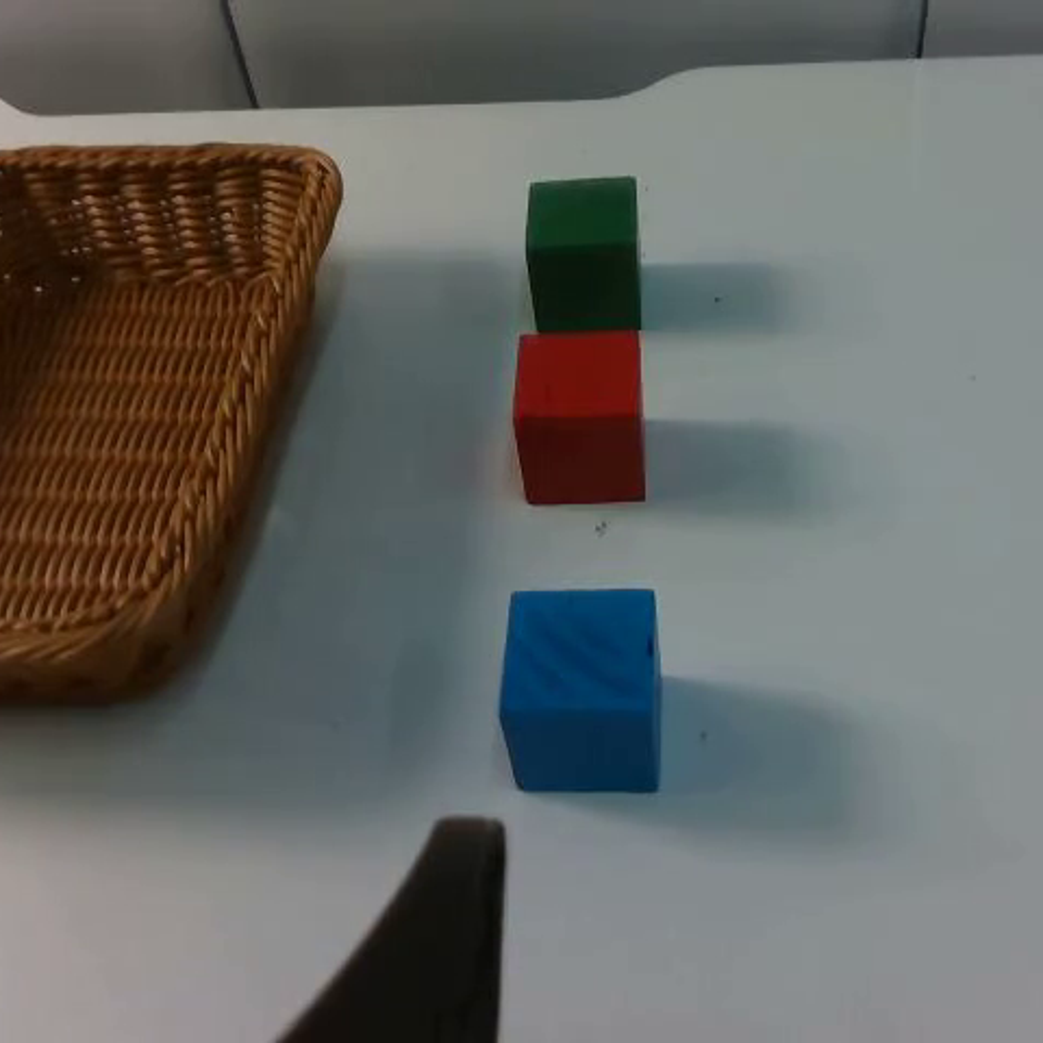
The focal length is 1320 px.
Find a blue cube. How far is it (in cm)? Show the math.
Pixel: (581, 687)
Edges: (580, 592), (580, 792)
Span in the image = 792 - 592 = 200 px
Real span ≈ 6.9 cm
Distance = focal length * real span / span in the image = 1320 * 6.9 / 200 = 45.5 cm
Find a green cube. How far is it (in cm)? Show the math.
Pixel: (581, 255)
Edges: (526, 256), (637, 253)
Span in the image = sqrt((637 - 526)^2 + (256 - 253)^2) = 111 px
Real span ≈ 4.7 cm
Distance = focal length * real span / span in the image = 1320 * 4.7 / 111 = 55.9 cm
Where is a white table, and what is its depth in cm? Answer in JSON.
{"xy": [994, 546], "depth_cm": 51.0}
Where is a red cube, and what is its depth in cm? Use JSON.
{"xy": [581, 416], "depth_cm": 50.2}
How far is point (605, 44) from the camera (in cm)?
80.5
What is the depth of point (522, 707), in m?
0.416
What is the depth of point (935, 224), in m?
0.647
